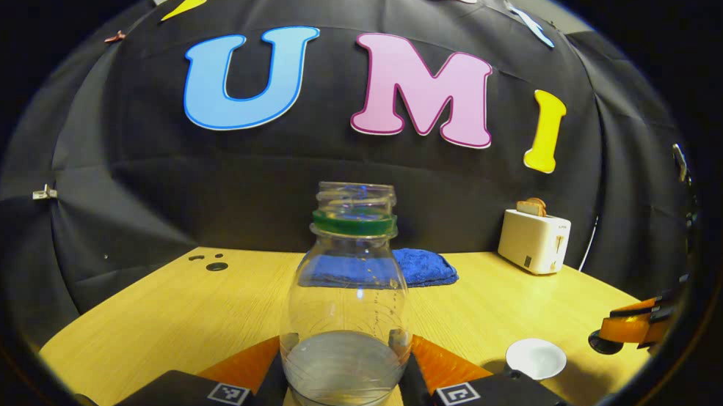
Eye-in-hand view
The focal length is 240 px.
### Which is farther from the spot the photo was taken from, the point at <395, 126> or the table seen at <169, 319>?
It would be the point at <395, 126>.

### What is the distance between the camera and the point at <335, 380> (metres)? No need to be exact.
About 0.07 m.

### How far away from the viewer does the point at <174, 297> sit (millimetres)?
Roughly 265 mm from the viewpoint.

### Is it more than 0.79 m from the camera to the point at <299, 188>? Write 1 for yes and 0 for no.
0

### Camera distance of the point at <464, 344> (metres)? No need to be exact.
It's 0.23 m away.

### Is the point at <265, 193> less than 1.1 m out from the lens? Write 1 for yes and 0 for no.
1

